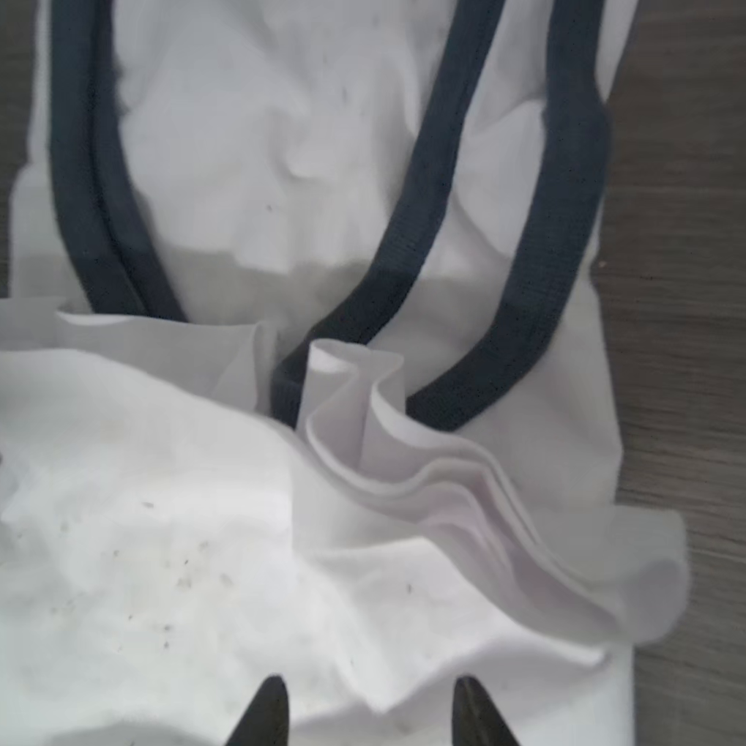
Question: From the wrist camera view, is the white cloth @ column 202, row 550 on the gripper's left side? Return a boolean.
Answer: true

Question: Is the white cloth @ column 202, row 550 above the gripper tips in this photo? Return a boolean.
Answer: true

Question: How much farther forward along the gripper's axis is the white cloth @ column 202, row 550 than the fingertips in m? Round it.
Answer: 0.06

